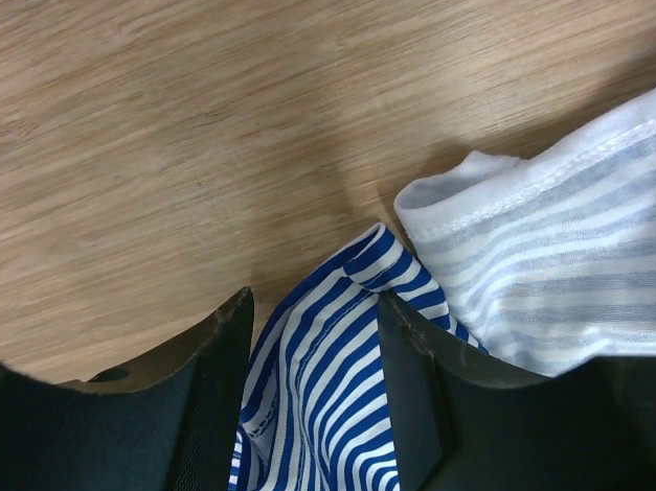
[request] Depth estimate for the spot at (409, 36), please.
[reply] 0.113 m
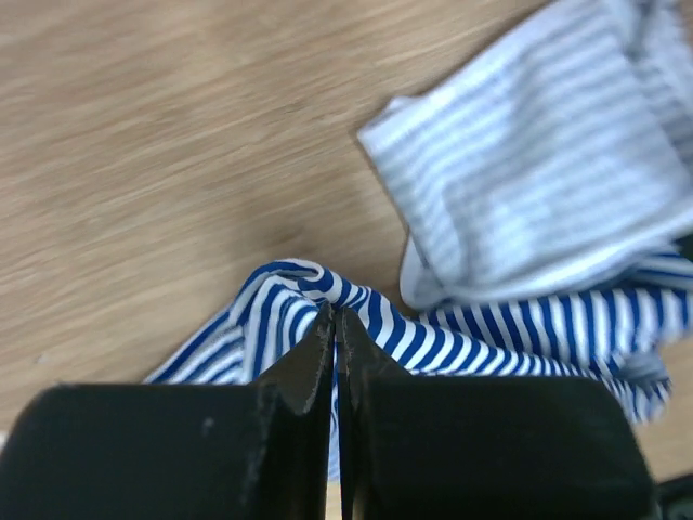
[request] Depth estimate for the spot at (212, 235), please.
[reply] 0.231 m
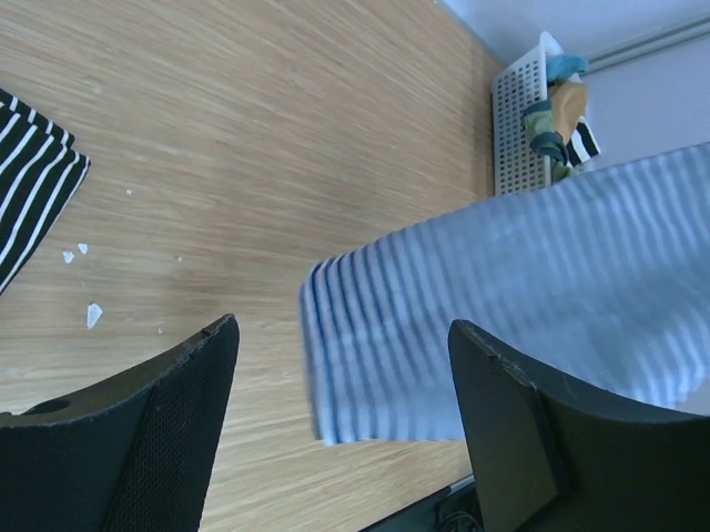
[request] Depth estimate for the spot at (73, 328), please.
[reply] 0.279 m
